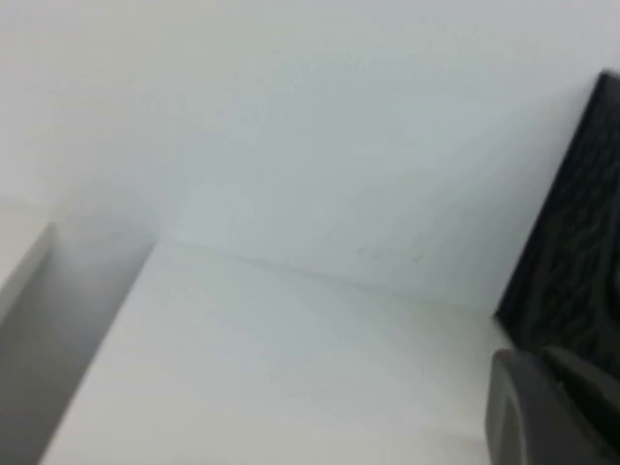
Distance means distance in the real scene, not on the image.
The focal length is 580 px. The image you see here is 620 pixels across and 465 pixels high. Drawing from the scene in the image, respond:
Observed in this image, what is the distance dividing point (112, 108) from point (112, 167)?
5.9cm

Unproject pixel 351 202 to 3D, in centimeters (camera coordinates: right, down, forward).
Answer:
(4.5, -3.8, 59.0)

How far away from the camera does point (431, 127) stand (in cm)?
55.4

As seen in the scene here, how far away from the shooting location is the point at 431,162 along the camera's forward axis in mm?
570

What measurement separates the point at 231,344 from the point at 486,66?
0.335 m

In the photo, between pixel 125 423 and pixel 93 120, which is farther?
pixel 93 120

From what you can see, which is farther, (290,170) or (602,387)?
(290,170)

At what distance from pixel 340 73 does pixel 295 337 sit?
0.800 ft

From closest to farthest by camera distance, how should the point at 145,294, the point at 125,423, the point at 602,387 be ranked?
the point at 602,387, the point at 125,423, the point at 145,294

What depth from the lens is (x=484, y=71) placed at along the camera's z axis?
1.743 feet

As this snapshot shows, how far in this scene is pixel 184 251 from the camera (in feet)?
2.035

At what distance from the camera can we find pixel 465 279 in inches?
24.93

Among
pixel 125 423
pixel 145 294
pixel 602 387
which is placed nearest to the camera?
pixel 602 387

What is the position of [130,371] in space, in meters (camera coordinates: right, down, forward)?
(-0.128, 0.095, 0.427)

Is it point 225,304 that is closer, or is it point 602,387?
point 602,387

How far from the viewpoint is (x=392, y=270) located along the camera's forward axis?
24.69 inches

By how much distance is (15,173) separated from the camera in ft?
1.882

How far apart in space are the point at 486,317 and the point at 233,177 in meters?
0.326

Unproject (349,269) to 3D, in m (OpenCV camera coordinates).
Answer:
(0.046, 0.032, 0.626)

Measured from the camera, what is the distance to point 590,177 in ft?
1.690

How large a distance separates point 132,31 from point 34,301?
31.4 centimetres

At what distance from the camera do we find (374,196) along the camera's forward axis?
58.6 cm

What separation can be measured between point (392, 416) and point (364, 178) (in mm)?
229
